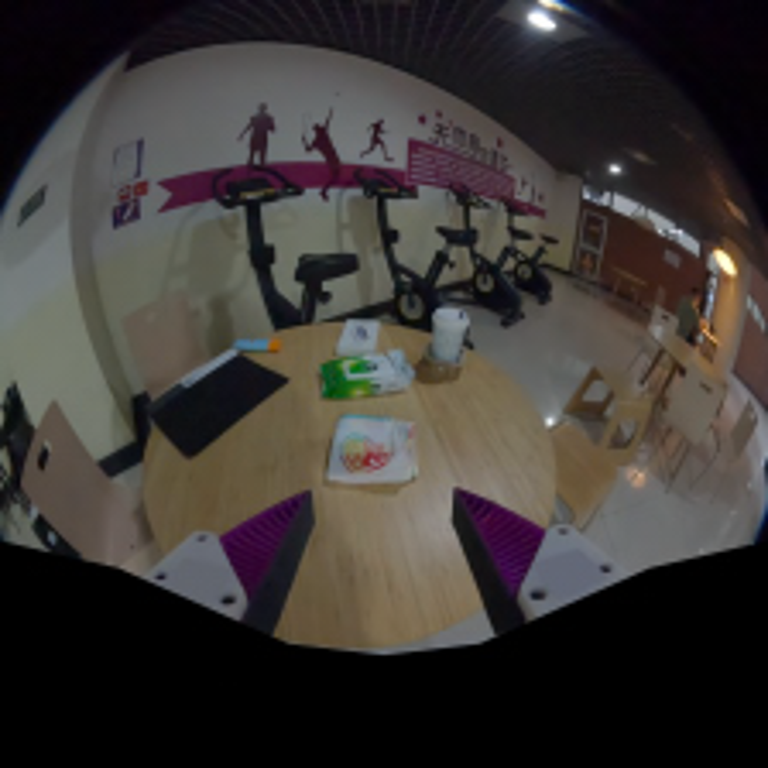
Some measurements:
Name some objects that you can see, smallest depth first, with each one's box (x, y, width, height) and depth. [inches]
1. folded white cloth: [326, 415, 92, 68], 20.4 in
2. black mat: [151, 357, 137, 99], 22.5 in
3. green wet wipes pack: [319, 350, 96, 48], 26.6 in
4. white cup: [432, 309, 38, 54], 27.4 in
5. wooden chair: [552, 422, 65, 106], 36.9 in
6. wooden chair: [123, 291, 86, 110], 44.4 in
7. black exercise bike: [213, 165, 147, 164], 52.2 in
8. wooden chair: [562, 367, 93, 99], 52.5 in
9. black exercise bike: [439, 182, 86, 144], 124.9 in

